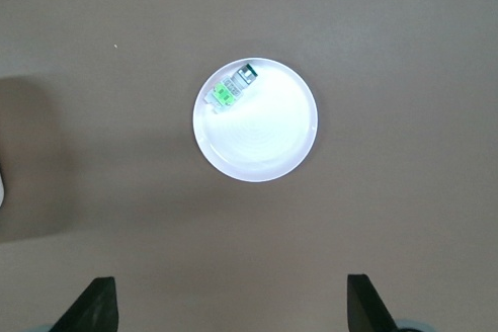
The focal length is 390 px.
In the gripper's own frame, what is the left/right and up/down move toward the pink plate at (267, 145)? 2.9 centimetres right and 0.1 centimetres up, roughly.
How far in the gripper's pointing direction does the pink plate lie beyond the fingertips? 43.9 centimetres in the pointing direction.
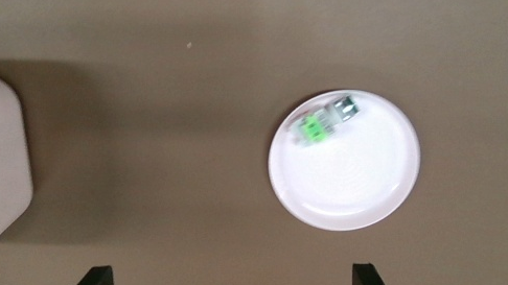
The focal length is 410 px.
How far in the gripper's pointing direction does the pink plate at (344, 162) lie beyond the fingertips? 35.3 centimetres in the pointing direction.
